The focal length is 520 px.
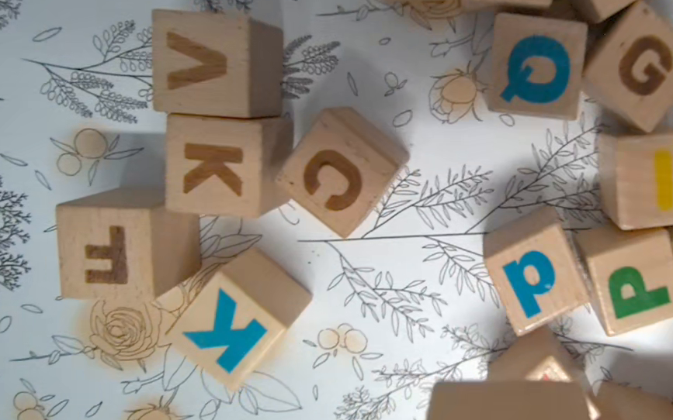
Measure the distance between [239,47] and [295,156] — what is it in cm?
3.6

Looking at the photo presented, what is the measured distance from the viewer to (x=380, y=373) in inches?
8.70

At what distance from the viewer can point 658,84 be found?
147mm

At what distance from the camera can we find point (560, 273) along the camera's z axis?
0.545 ft

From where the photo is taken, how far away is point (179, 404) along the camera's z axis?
0.801 ft

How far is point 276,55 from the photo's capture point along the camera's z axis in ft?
0.66

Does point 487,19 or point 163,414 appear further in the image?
point 163,414

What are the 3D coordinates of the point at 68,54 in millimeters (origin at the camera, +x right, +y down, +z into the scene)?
(-92, -55, 227)

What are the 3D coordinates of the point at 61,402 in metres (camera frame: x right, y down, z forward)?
(-0.101, 0.070, 0.256)

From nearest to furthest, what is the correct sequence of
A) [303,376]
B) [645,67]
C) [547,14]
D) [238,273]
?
[645,67] → [547,14] → [238,273] → [303,376]

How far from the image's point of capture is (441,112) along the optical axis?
0.641 feet

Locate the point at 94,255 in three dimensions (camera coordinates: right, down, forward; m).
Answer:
(-0.073, 0.013, 0.205)

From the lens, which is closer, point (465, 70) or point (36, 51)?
point (465, 70)

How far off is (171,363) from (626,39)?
0.682ft

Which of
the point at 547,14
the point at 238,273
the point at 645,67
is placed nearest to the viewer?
the point at 645,67

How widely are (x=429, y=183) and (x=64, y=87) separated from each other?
13.8cm

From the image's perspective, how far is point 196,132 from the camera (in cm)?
18.8

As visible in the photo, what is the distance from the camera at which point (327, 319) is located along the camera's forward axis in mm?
222

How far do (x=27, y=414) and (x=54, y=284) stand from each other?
0.05m

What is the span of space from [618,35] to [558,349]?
109 mm

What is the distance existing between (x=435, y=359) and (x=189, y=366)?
9.8cm

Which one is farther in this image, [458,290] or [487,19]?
[458,290]

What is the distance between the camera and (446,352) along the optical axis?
0.21 m
